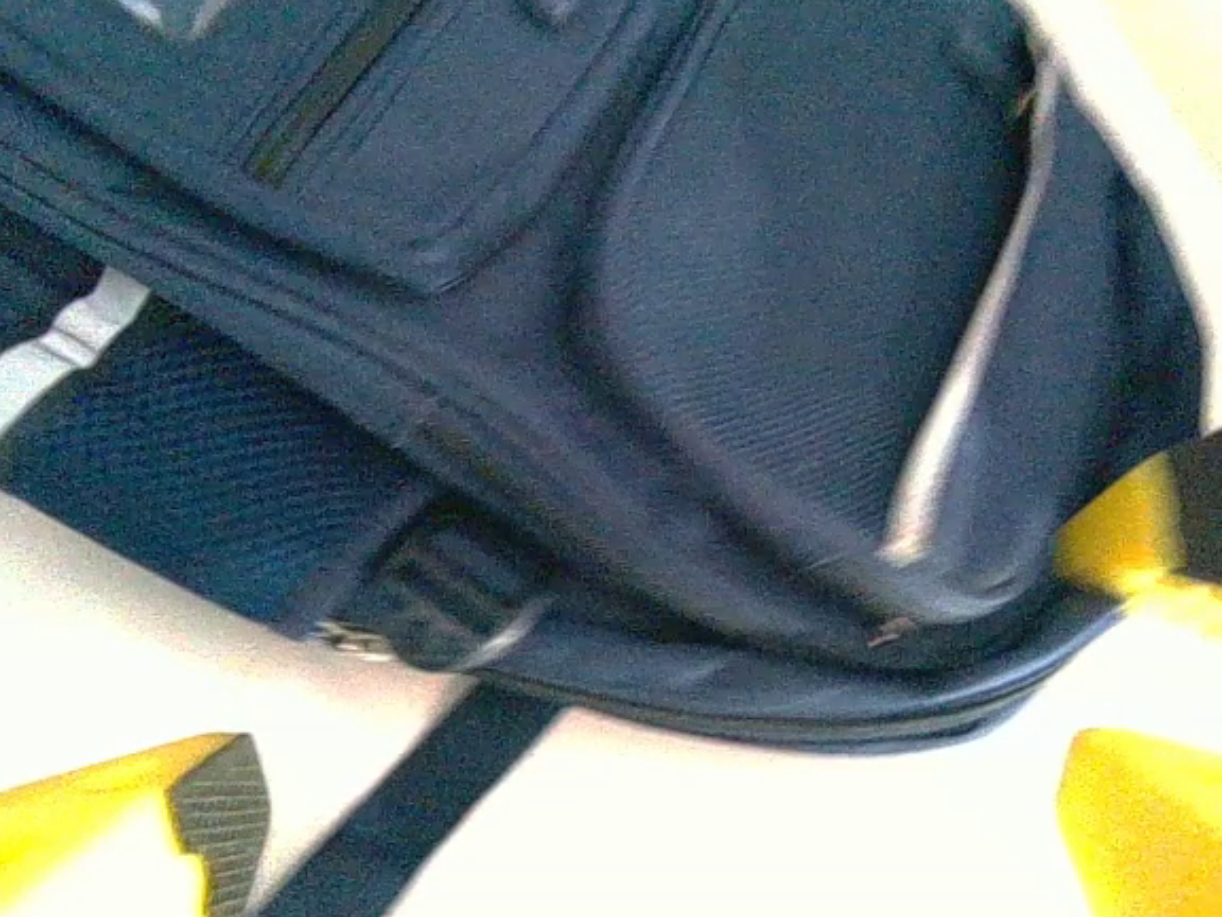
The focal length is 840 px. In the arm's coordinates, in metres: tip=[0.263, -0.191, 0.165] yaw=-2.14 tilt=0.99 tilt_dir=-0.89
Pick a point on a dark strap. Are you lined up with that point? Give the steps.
Dark strap: pixel (393, 826)
Where the gripper would land if it went straight down: (414, 822)
Gap right in the image ≈ -0.005 m
Gap up in the image ≈ -0.001 m
Image right, in the arm's axes = (cos(yaw), sin(yaw)) = (cos(-2.14), sin(-2.14)) = (-0.539, -0.842)
Image up, in the arm's axes = (-sin(yaw), cos(yaw)) = (0.842, -0.539)
Move = gap right × image right + gap up × image up = -0.005 × (-0.539, -0.842) + (-0.001) × (0.842, -0.539) = (0.002, 0.005) m
Goal = tip + move = (0.263, -0.191) + (0.002, 0.005) = (0.265, -0.186) m
Length of the move = √(0.002² + 0.005²) = 0.005 m
Lined up (within 0.02 m)? 0.005 < 0.02, so yes
